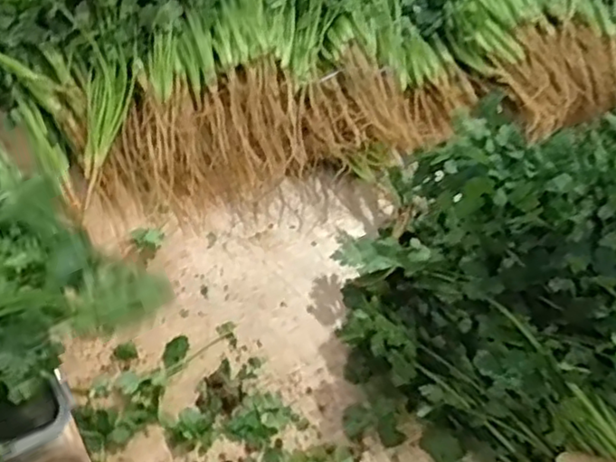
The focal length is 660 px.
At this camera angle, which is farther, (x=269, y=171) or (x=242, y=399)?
(x=269, y=171)

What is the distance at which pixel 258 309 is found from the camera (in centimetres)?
61.6

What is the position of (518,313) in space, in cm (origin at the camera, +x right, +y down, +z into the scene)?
(15.5, 6.1, 55.6)

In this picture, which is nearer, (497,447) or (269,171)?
(497,447)

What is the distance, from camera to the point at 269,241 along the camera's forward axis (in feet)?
2.170

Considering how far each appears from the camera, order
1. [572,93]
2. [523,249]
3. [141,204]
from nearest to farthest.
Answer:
[523,249] → [141,204] → [572,93]

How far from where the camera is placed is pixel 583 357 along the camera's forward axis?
54.9 cm

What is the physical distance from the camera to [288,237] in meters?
0.669

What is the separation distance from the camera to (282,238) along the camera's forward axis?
2.185ft

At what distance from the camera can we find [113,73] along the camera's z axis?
660 mm

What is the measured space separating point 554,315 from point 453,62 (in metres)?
0.361

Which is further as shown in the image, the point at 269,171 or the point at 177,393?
the point at 269,171

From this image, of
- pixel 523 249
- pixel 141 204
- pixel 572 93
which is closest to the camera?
pixel 523 249

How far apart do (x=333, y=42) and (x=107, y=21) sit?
25.1 cm

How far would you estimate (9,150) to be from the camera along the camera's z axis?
26.00 inches

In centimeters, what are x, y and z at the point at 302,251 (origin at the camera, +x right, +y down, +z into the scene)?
(-1.0, 2.0, 66.7)

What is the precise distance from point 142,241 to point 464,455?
32.6 centimetres

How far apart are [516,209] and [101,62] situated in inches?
16.48

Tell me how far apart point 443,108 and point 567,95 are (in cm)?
13.0

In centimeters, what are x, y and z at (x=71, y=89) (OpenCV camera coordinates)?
(-25.4, -15.2, 66.4)

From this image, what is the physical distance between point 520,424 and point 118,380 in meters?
0.325

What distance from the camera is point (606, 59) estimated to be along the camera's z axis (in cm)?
85.5

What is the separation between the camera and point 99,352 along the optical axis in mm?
566
